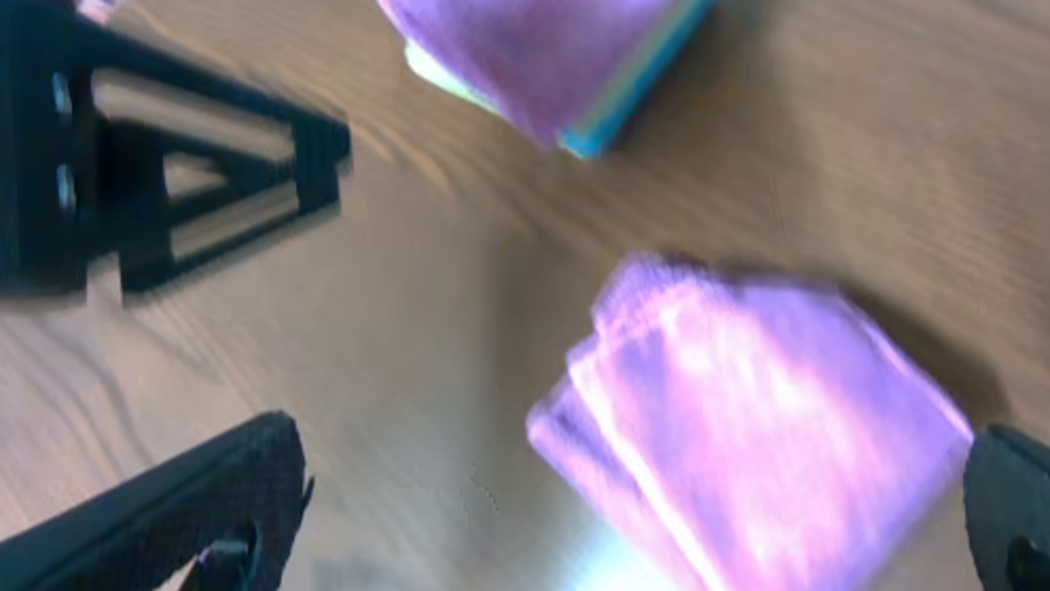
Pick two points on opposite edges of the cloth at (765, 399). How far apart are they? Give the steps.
True size ≈ 14.0 cm
Endpoints: (642, 548), (847, 302)
Size in the image = √((847 − 642)² + (548 − 302)²) = 320 px
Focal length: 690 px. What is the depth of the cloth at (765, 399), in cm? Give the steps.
Distance from the camera = focal length × true size / size in the image = 690 × 14.0 / 320 = 30.2 cm
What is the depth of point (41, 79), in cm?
15.4
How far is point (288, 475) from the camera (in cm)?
9.3
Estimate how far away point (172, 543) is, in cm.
7.0
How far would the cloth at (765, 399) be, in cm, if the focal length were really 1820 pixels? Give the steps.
Distance from the camera = focal length × true size / size in the image = 1820 × 14.0 / 320 = 79.6 cm
